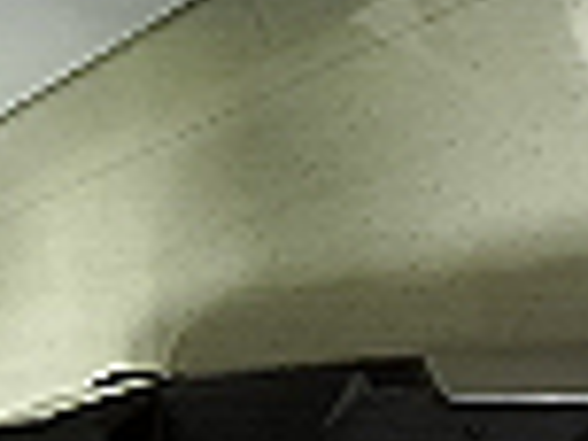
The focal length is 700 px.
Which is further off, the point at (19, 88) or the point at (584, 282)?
The point at (19, 88).

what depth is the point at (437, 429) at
0.364 m.

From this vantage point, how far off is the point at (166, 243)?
0.880 m.

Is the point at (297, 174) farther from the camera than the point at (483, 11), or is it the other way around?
The point at (297, 174).

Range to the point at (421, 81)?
0.694 m.

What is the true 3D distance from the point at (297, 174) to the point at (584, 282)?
0.317 m.

